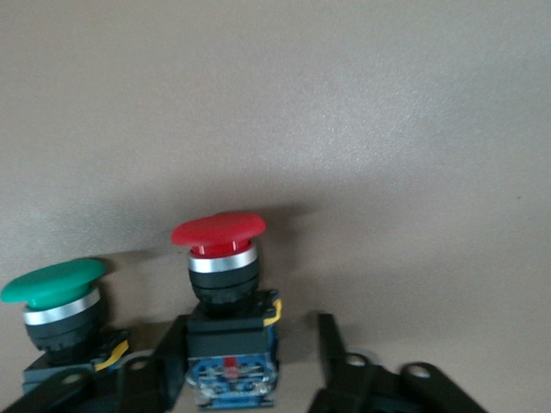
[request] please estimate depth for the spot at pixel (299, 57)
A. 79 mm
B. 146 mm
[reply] B
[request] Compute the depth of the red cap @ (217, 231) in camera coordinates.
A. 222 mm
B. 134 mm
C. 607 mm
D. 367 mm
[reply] B
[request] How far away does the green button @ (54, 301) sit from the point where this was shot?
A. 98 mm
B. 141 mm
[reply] B
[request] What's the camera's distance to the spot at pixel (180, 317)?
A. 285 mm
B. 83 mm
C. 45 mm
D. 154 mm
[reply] D
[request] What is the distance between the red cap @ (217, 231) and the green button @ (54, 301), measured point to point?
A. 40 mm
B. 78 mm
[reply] B
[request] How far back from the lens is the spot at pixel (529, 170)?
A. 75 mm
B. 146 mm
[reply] B
